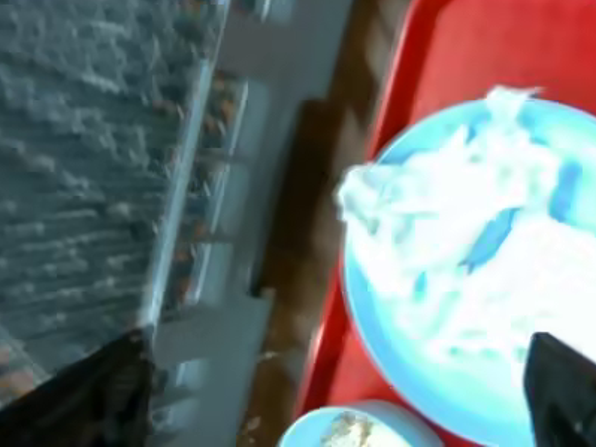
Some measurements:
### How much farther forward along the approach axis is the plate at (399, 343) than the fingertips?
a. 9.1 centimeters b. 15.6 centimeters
b

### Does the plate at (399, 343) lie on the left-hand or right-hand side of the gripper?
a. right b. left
a

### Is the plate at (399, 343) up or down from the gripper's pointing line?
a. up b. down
b

